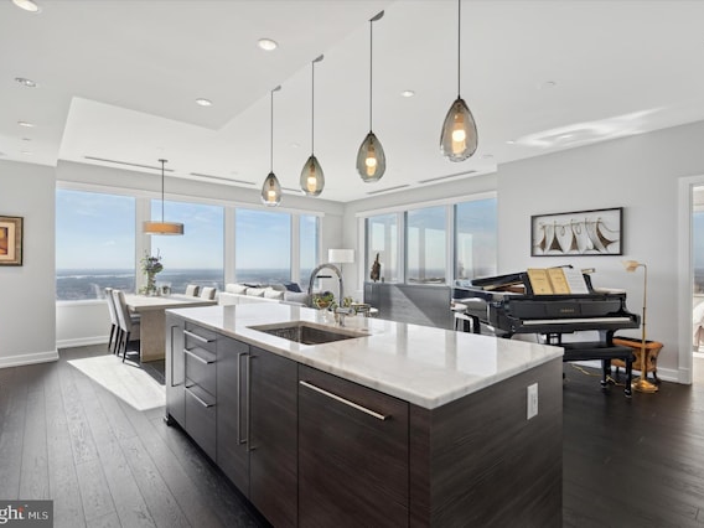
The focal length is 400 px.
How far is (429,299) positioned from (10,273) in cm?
601

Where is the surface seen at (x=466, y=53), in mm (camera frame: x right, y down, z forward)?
(803, -1466, 2737)

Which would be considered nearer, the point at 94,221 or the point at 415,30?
the point at 415,30

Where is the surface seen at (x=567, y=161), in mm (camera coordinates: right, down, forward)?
(2740, -1300, 4945)

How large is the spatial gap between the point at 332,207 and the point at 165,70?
685cm

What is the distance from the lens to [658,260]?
4221mm

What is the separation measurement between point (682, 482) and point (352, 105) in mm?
3642

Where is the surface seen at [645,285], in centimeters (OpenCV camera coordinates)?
(315, 23, 415)

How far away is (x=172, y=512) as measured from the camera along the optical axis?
203 centimetres

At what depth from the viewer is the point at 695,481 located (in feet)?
7.29

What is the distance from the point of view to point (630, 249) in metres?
4.44

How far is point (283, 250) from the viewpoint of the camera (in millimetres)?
8647

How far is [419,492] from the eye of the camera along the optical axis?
1.13 m

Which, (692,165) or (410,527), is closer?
(410,527)

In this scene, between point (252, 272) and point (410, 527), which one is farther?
point (252, 272)

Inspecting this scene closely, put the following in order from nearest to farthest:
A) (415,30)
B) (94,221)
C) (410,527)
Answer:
(410,527), (415,30), (94,221)

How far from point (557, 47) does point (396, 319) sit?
18.9 ft

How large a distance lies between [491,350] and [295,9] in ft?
6.05

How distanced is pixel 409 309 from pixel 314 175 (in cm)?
501

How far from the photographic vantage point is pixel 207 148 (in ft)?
17.0

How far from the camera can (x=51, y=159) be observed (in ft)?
16.0

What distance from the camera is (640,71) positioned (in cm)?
294

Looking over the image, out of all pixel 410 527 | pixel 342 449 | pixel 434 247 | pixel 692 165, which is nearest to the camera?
pixel 410 527
